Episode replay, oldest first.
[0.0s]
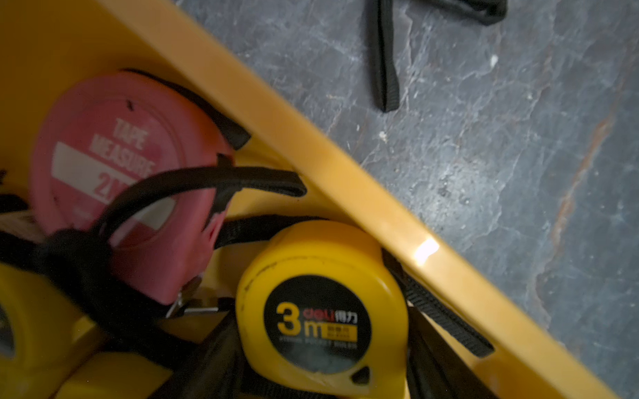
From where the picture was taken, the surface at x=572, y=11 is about 9 cm away.
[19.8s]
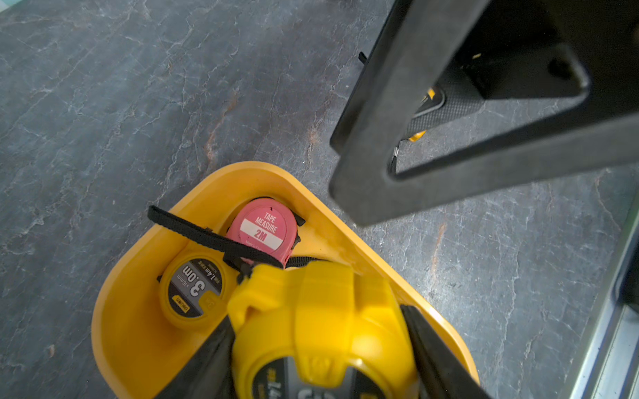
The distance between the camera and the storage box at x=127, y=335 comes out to 16 cm.
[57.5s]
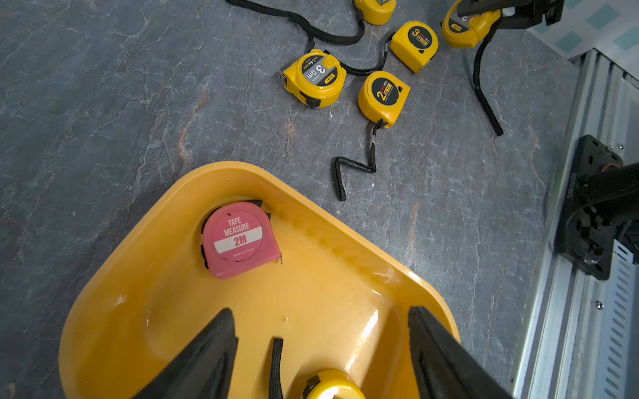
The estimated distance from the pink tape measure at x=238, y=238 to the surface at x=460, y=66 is 39 cm.
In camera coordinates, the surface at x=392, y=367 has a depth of 22 cm.
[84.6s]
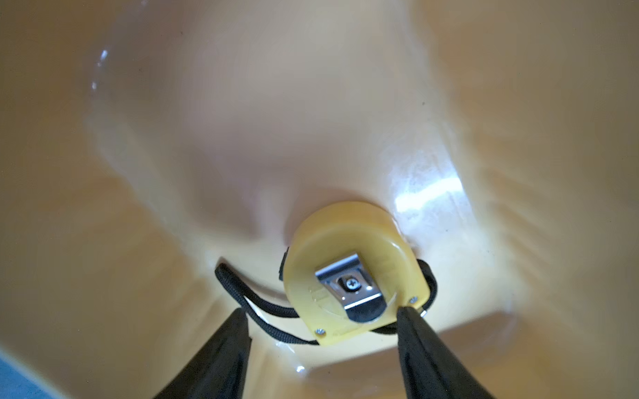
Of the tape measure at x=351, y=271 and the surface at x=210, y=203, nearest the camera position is the tape measure at x=351, y=271.
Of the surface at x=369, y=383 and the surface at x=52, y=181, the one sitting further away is the surface at x=369, y=383.
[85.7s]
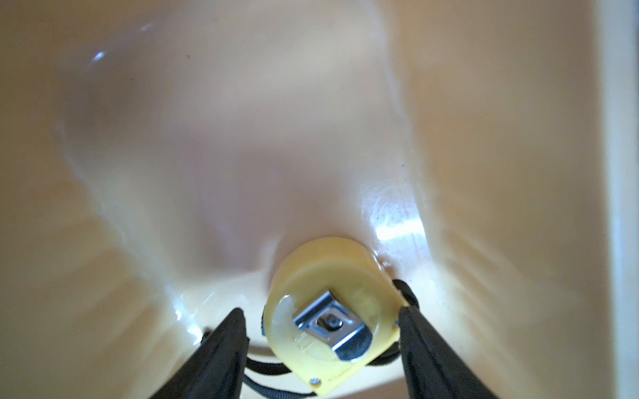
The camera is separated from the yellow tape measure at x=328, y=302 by 9 cm.
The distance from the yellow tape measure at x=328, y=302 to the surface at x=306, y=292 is 1 cm.
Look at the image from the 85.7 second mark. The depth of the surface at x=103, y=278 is 10 cm.
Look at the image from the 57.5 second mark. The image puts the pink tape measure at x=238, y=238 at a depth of 20 cm.
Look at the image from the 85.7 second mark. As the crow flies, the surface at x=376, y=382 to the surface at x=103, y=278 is 15 cm.
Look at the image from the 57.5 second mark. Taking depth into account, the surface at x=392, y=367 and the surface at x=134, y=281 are 23 cm apart.
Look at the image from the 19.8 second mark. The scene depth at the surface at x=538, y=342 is 23 cm.
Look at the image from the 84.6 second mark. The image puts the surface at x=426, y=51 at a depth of 8 cm.
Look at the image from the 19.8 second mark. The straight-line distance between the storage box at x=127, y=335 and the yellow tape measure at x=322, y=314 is 17 cm.
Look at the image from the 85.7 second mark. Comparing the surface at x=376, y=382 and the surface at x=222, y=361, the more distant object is the surface at x=376, y=382.
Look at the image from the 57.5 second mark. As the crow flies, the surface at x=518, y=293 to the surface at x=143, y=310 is 38 cm.
